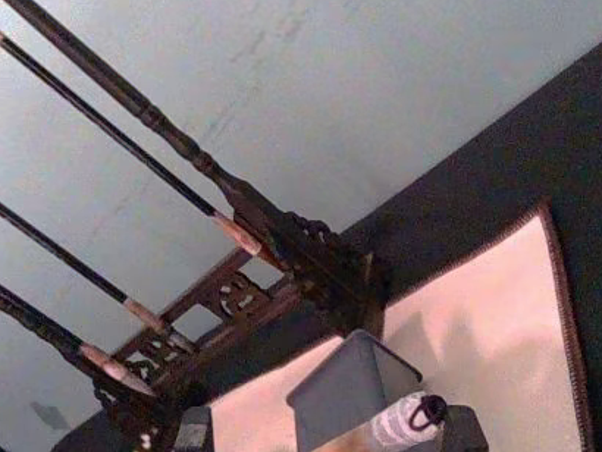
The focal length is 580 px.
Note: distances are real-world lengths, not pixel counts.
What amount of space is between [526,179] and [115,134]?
0.26 meters

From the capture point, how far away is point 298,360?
1.493 ft

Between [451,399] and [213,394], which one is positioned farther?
[213,394]

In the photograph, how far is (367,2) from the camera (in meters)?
0.44

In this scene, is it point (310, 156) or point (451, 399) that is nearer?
point (451, 399)

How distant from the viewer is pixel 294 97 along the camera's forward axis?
0.50 meters

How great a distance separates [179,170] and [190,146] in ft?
0.73

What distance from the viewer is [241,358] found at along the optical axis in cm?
55.3

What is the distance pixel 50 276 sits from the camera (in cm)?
71.0

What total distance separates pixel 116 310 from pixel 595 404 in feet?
1.97

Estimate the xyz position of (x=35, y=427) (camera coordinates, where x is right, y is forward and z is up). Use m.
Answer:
(-0.450, 0.966, -0.343)

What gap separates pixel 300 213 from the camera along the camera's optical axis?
56.8 centimetres

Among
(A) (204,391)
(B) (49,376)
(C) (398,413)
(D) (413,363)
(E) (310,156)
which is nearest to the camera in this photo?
(C) (398,413)

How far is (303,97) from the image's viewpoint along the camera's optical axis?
49.4cm

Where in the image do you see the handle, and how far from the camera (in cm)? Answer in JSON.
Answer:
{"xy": [342, 451], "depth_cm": 21.1}

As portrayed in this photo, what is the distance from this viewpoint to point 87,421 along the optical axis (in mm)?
898

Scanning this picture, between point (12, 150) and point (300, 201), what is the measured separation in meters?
0.30

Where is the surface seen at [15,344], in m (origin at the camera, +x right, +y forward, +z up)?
(-0.409, 0.820, -0.170)
